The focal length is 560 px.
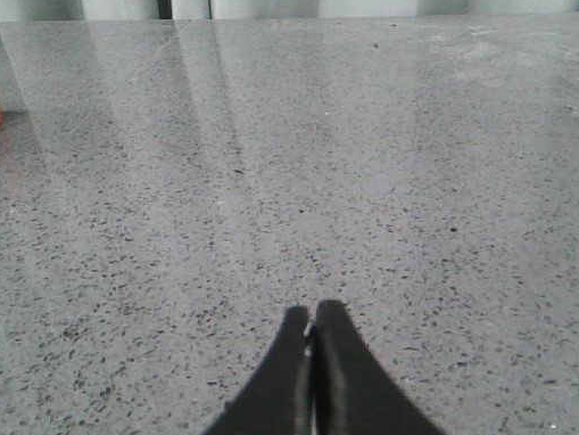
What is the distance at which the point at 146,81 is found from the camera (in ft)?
1.547

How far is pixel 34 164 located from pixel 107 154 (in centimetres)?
4.2

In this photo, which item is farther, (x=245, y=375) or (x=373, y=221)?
(x=373, y=221)

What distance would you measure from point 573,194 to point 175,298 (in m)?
0.208

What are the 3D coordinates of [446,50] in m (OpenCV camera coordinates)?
(0.144, -0.153, 0.505)

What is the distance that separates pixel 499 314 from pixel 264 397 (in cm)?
16.3

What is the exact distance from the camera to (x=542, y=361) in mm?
198

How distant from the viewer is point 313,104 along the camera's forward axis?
41.3 cm

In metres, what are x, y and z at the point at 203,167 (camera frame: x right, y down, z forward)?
(-0.051, -0.030, 0.335)

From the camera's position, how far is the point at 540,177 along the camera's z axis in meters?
0.305

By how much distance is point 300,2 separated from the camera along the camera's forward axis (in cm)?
63.0

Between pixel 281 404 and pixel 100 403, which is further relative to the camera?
pixel 100 403

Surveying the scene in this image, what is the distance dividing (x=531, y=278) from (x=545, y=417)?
7.0 cm

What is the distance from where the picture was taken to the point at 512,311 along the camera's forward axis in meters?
0.219

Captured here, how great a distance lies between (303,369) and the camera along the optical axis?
8.7 cm

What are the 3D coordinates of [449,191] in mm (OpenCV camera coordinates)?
(86, -14, 296)

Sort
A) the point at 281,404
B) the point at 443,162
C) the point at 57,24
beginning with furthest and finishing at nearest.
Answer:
1. the point at 57,24
2. the point at 443,162
3. the point at 281,404

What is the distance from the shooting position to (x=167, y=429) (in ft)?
0.606

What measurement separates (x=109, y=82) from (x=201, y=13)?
20.4cm

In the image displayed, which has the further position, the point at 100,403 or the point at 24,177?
the point at 24,177

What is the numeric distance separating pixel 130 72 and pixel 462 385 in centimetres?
40.6

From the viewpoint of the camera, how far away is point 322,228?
27.4cm

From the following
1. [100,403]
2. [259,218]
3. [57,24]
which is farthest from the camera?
[57,24]
